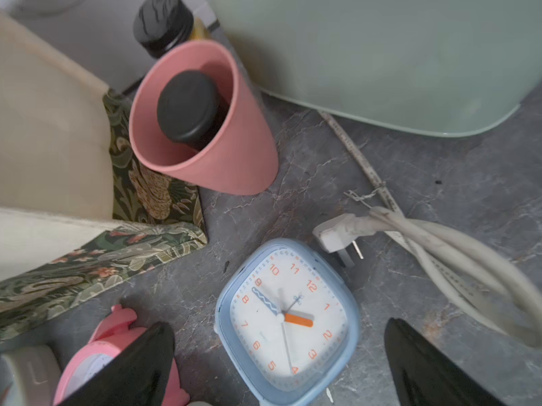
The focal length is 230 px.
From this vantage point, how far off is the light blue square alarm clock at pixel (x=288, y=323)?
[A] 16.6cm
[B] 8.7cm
A
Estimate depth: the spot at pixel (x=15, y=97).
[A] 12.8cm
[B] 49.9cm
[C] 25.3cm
A
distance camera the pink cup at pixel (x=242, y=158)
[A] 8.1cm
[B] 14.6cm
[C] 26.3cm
B
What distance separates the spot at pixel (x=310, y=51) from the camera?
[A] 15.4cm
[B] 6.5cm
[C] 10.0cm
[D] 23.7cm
A
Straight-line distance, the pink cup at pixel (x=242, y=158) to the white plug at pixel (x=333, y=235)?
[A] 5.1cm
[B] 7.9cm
B
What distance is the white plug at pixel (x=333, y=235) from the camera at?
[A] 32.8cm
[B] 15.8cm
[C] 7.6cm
B
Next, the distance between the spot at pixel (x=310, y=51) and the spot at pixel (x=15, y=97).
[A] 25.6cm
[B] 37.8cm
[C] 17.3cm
C
